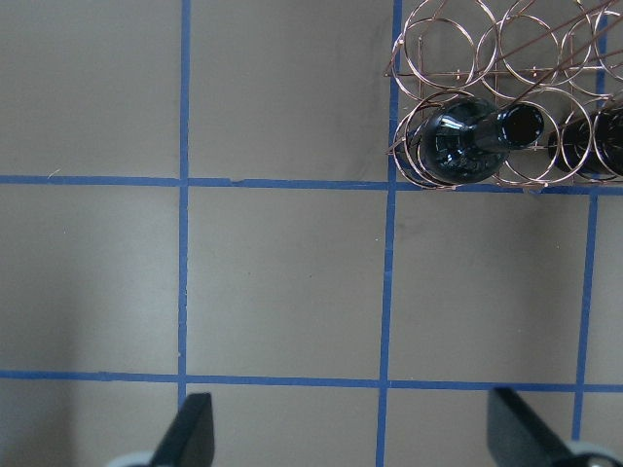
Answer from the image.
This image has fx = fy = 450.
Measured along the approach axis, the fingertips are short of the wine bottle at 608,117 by 253 millimetres.
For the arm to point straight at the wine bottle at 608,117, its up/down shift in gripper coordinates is 140 millimetres up.
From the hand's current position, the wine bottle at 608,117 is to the right.
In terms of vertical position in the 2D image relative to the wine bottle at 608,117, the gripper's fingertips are further down.
